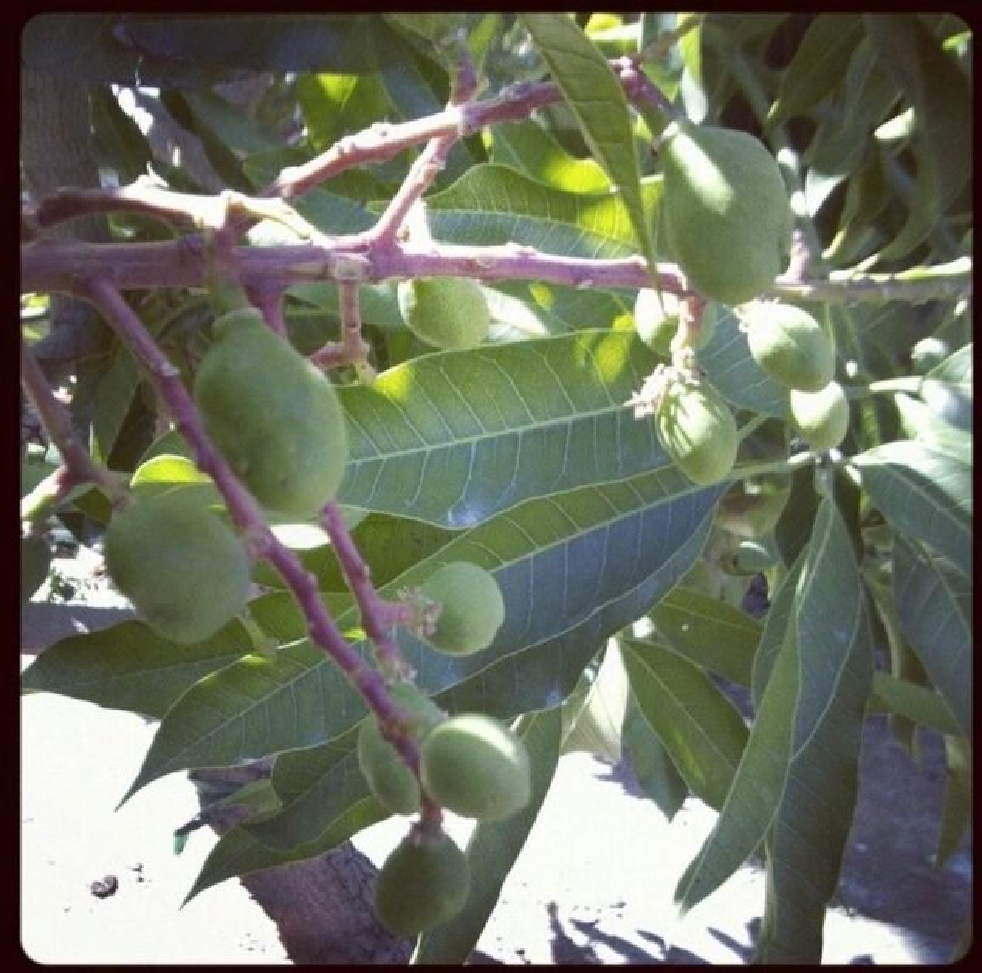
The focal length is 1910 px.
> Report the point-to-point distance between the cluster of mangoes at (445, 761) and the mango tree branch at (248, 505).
8.0 centimeters.
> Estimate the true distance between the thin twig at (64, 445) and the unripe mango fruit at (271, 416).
6.5 centimeters.
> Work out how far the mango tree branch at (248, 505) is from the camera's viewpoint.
47.9 centimeters.
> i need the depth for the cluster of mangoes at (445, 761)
47.4 centimeters.
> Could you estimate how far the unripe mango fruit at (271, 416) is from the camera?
44.9 centimeters.
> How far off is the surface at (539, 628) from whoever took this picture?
71.4 centimeters.
